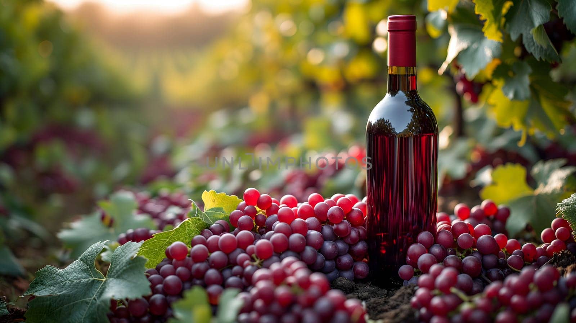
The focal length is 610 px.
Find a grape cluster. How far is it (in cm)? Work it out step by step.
Location: (308, 230)
Edge pixels: (233, 211), (367, 247)
Span in the image = √((367 − 233)² + (247 − 211)²) = 139 px
True span ≈ 15.6 cm
Depth = focal length × true span / span in the image = 610 × 15.6 / 139 = 68.5 cm
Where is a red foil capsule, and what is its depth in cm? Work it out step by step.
Location: (402, 40)
Edge pixels: (402, 14), (402, 66)
Span in the image = 66 − 14 = 52 px
True span ≈ 5.5 cm
Depth = focal length × true span / span in the image = 610 × 5.5 / 52 = 64.5 cm
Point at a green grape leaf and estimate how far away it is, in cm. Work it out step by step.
Location: (101, 230)
Edge pixels: (63, 242), (137, 205)
Span in the image = √((137 − 63)² + (242 − 205)²) = 83 px
True span ≈ 12.2 cm
Depth = focal length × true span / span in the image = 610 × 12.2 / 83 = 89.7 cm
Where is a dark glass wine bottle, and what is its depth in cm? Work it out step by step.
Location: (400, 160)
Edge pixels: (393, 275), (407, 15)
Span in the image = √((407 − 393)² + (275 − 15)²) = 260 px
True span ≈ 29.0 cm
Depth = focal length × true span / span in the image = 610 × 29.0 / 260 = 68.0 cm
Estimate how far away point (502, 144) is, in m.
1.155
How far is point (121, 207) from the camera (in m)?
0.915
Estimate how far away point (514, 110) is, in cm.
89.7
